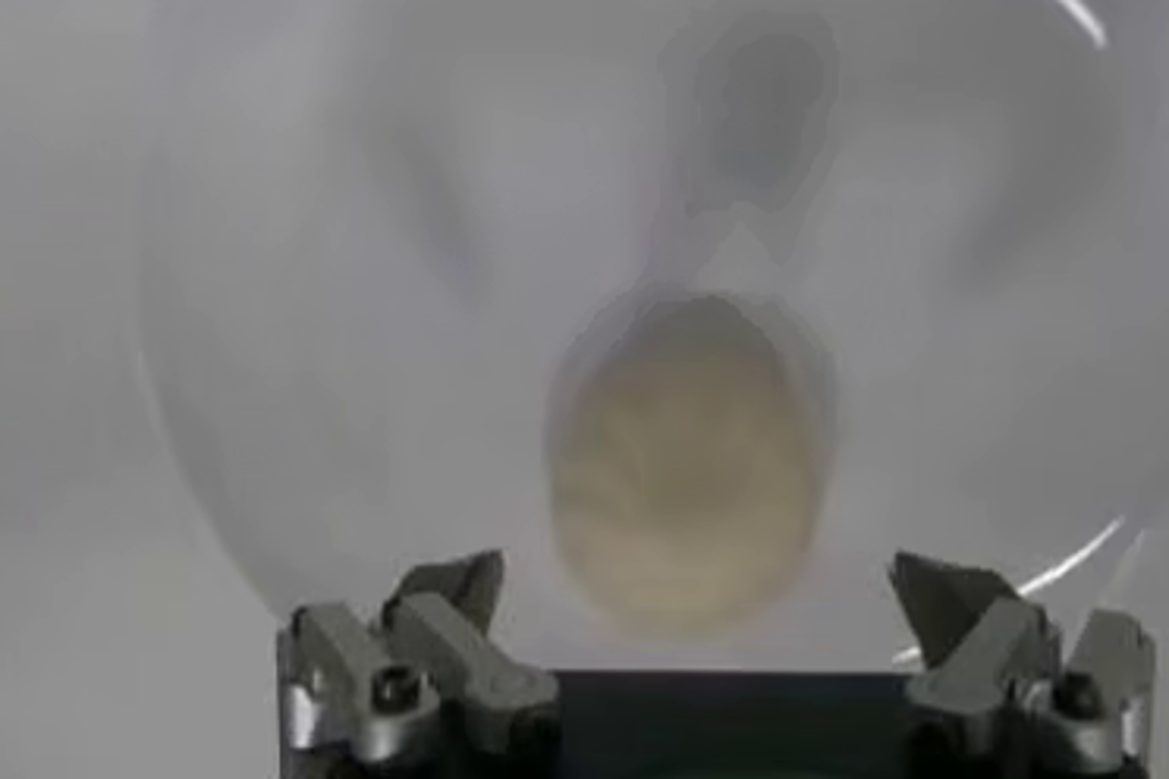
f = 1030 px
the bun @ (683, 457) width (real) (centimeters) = 9.0
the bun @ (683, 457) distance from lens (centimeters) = 31.3
